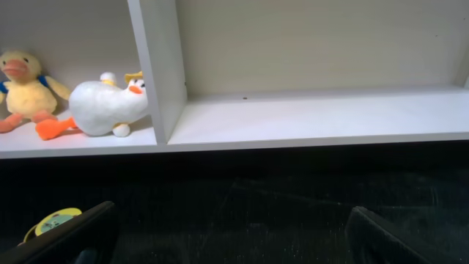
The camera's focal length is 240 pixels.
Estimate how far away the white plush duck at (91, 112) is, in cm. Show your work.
True span ≈ 7.4 cm
Endpoints: (90, 81), (92, 135)
Apparent span = √((92 − 90)² + (135 − 81)²) = 54 px
Distance from the camera = focal length × true span ÷ apparent span = 240 × 7.4 ÷ 54 = 32.9 cm
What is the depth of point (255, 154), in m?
0.44
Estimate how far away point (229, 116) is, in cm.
37.6
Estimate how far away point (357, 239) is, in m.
0.09
